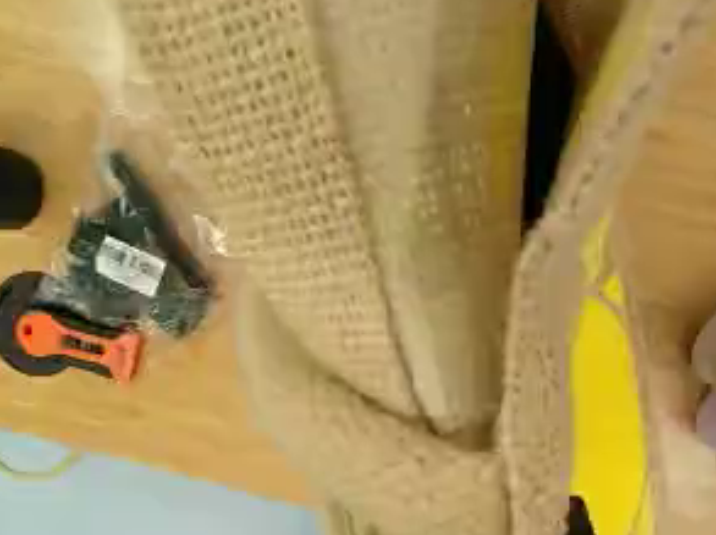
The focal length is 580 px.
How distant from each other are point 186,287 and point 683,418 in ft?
1.443

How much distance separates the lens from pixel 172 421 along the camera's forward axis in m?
0.569

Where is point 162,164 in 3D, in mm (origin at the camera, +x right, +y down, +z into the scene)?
(-159, -82, 577)

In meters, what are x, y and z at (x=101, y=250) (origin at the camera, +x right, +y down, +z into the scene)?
(-0.207, -0.008, 0.562)

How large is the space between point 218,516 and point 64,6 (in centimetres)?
104.2

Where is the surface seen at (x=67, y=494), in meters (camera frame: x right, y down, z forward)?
(-0.647, 0.523, 1.433)

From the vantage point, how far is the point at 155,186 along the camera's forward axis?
0.581 metres

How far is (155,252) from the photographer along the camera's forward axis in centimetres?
55.5

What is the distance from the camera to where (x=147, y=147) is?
0.584 metres

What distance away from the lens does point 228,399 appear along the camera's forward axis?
21.77 inches

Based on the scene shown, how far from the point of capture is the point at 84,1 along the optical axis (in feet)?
2.010

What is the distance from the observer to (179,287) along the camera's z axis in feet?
1.807

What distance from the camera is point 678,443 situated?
43.3 cm

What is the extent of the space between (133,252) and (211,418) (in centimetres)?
15.4

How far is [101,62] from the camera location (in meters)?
0.606
